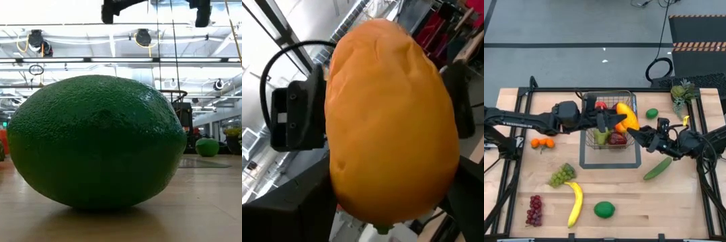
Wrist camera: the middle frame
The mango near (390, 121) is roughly 1.9in across.
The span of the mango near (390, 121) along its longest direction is 3.3in.
